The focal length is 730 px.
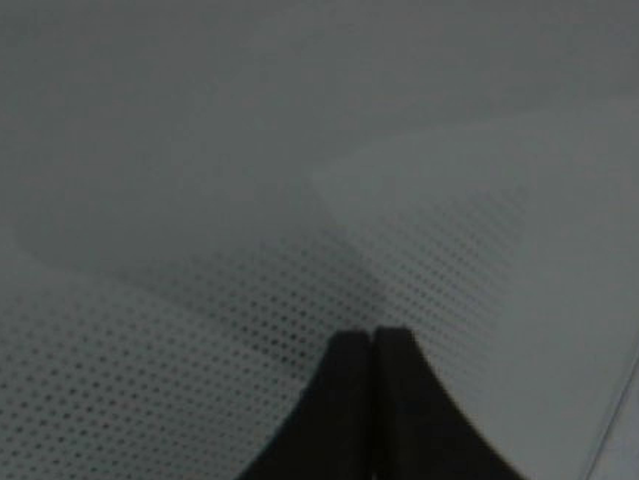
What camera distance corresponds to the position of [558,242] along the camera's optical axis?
141 millimetres

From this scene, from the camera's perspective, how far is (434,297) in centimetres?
13.4

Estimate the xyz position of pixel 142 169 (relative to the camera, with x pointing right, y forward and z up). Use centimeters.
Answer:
(-2.3, 9.6, 0.9)

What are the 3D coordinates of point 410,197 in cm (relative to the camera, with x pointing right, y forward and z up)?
(1.5, 11.8, 0.7)

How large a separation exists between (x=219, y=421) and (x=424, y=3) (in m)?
0.077

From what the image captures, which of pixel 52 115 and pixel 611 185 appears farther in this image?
pixel 611 185

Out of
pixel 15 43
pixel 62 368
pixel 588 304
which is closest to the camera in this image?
pixel 15 43

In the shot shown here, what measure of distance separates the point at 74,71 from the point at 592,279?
113 mm

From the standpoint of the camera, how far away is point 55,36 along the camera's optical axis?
0.274 ft

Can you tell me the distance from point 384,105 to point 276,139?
0.056 ft

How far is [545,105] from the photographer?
0.388 ft

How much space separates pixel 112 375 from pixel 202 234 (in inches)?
1.06

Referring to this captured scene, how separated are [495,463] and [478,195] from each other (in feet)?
0.181

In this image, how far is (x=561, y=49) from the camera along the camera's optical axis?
0.371 ft

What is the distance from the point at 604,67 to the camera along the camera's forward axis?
119 millimetres

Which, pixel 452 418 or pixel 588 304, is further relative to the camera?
pixel 588 304

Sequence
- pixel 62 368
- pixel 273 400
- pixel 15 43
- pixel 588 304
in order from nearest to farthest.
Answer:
pixel 15 43 < pixel 62 368 < pixel 273 400 < pixel 588 304

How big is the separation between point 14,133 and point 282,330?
0.053 m

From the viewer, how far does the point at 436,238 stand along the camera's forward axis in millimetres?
125

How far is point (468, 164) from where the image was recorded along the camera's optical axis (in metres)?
0.119

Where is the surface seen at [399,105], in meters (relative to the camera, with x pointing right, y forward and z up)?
(0.012, 0.106, 0.020)

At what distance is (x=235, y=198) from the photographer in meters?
0.104

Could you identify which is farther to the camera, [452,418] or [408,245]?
[408,245]
